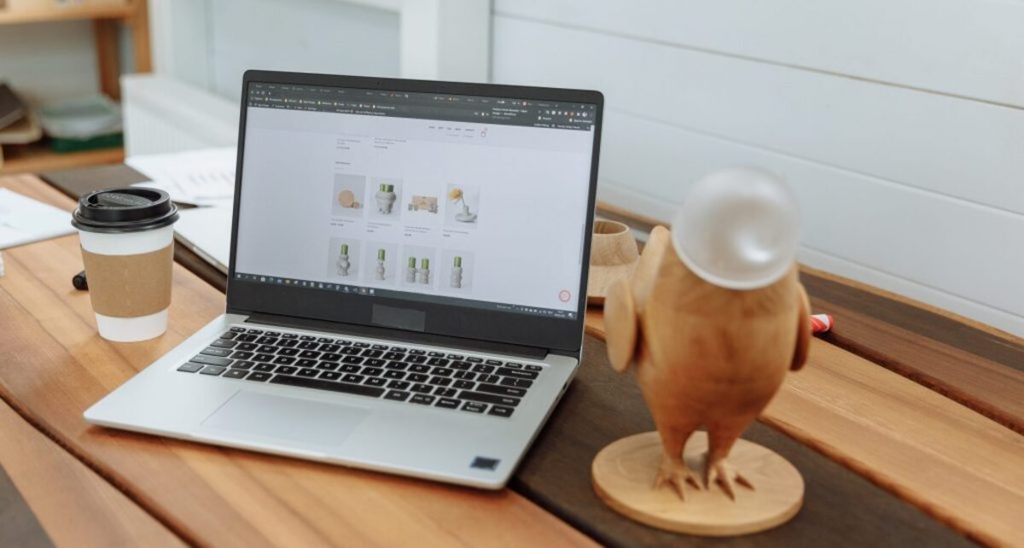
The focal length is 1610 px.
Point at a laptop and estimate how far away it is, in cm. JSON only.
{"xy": [392, 280], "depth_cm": 128.0}
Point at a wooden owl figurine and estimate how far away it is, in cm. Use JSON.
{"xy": [712, 319], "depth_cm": 99.3}
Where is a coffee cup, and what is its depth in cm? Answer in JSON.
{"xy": [127, 260], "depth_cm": 127.6}
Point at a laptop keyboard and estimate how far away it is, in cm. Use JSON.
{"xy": [369, 370], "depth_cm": 121.2}
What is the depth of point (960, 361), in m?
1.30
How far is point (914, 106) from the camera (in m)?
1.54
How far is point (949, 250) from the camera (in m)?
1.57
